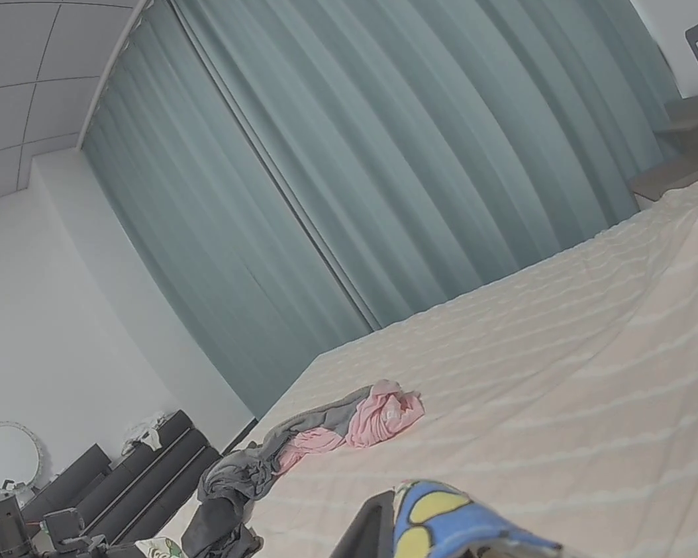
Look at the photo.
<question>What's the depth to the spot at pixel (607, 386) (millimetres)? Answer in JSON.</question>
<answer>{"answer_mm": 411}</answer>
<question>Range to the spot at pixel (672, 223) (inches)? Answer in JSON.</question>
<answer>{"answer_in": 21.7}</answer>
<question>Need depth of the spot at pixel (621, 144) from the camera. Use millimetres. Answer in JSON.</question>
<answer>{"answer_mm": 1097}</answer>
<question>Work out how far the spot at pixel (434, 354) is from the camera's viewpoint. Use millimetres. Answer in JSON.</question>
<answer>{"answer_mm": 950}</answer>
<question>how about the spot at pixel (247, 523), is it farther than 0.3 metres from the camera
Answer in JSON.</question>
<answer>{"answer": true}</answer>
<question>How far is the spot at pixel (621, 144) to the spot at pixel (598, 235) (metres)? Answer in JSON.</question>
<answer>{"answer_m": 0.556}</answer>
